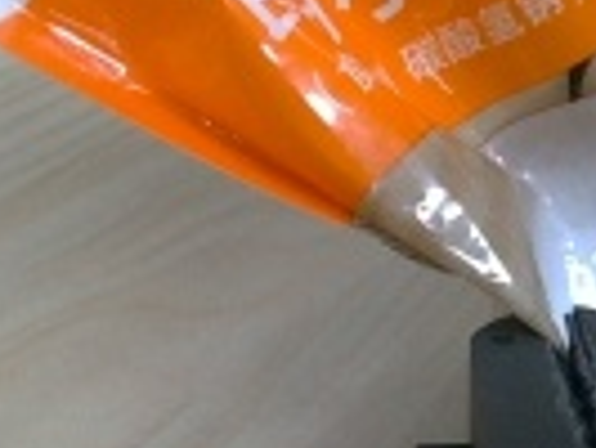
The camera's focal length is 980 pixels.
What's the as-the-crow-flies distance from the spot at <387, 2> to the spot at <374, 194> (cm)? Around 3.0 cm
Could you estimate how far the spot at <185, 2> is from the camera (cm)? Around 9.5 cm
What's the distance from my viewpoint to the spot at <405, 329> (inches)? Around 7.4 in
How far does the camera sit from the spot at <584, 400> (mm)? Around 91 mm
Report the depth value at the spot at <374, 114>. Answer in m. Around 0.088 m
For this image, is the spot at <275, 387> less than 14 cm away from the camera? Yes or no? No
